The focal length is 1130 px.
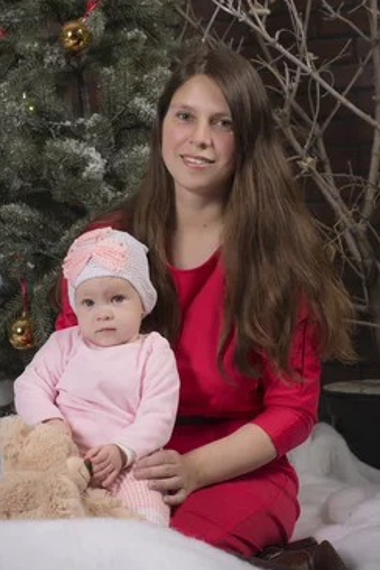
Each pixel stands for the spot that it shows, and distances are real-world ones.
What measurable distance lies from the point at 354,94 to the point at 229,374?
2298 mm

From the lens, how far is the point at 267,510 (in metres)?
2.49

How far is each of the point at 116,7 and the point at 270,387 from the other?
5.48ft

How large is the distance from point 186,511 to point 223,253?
576 mm

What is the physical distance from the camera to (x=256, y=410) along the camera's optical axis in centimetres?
265

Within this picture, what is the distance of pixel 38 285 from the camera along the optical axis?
343 cm

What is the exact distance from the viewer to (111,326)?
7.43ft

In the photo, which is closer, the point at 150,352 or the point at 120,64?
the point at 150,352

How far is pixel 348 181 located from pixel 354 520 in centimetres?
209

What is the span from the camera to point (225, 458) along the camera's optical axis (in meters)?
2.40

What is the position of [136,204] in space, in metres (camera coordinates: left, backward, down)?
(0.13, -2.71, -0.19)

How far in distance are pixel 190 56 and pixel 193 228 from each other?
15.6 inches

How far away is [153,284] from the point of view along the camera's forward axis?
2562mm

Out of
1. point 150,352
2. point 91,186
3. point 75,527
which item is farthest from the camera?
point 91,186

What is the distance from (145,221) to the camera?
104 inches

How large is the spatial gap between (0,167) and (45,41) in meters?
0.45

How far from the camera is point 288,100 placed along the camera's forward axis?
378cm

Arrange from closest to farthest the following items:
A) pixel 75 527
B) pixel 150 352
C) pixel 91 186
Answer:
1. pixel 75 527
2. pixel 150 352
3. pixel 91 186

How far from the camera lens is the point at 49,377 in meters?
2.33

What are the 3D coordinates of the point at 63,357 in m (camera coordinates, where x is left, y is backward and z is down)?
(0.26, -2.33, 0.15)

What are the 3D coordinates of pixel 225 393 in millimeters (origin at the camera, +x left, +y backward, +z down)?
(-78, -2569, 243)

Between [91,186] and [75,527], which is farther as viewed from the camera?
[91,186]

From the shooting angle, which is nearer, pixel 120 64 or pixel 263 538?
pixel 263 538
